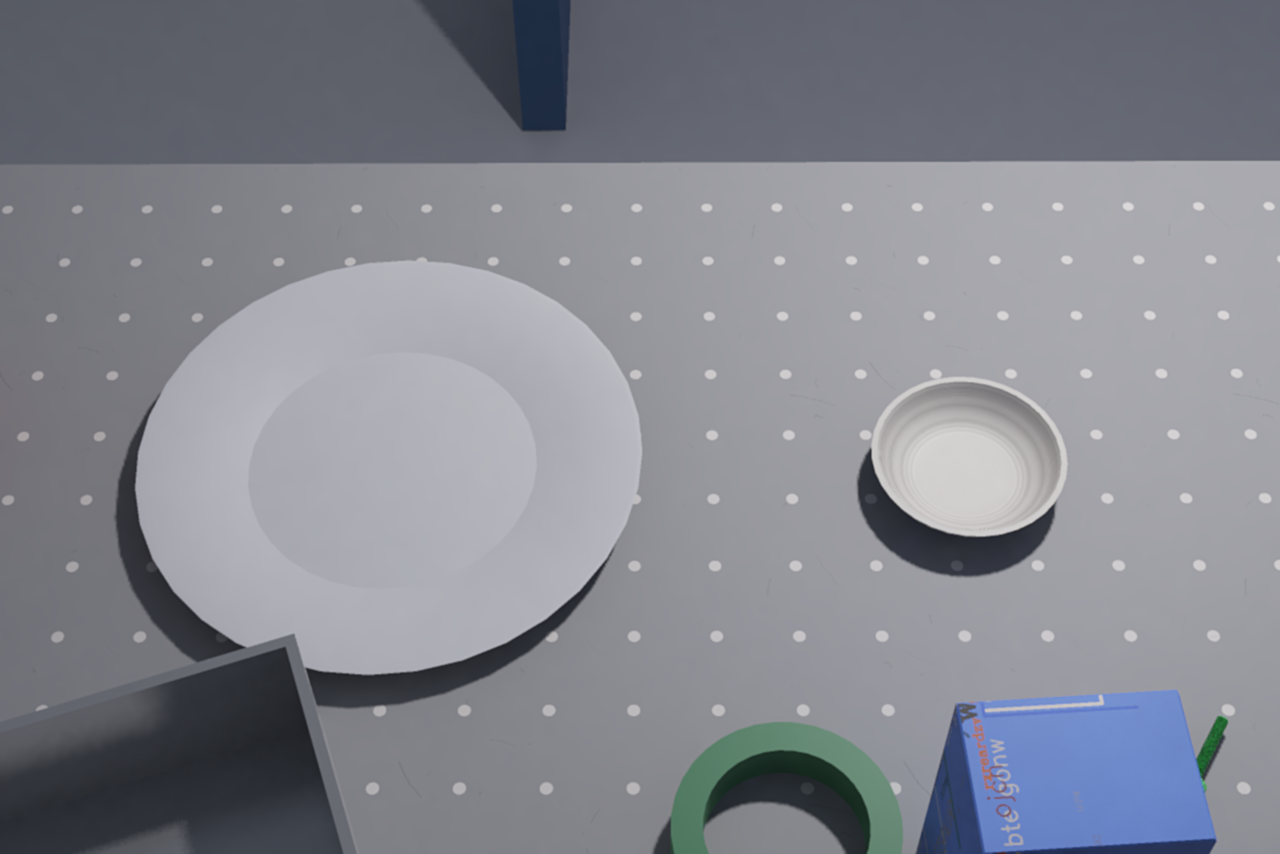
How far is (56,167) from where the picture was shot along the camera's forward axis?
114.2 cm

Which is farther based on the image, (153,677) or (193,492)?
(193,492)

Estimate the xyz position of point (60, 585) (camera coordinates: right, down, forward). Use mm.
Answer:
(-295, 81, 970)

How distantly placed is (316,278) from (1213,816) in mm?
550

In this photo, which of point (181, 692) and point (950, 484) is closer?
point (181, 692)

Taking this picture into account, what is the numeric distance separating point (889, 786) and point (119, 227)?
55.8 cm

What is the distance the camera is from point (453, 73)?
92.78 inches

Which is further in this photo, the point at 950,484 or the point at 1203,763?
the point at 950,484

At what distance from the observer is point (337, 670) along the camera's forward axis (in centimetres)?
92.1

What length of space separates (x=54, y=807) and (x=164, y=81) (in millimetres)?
1608

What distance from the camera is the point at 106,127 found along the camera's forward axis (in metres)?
2.306

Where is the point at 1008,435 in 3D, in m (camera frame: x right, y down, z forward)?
(0.196, 0.005, 1.012)

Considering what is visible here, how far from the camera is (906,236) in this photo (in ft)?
3.624

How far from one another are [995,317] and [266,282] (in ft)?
1.356

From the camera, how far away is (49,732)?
0.845 meters

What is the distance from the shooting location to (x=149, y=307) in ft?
3.535

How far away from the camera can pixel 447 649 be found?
0.929 meters
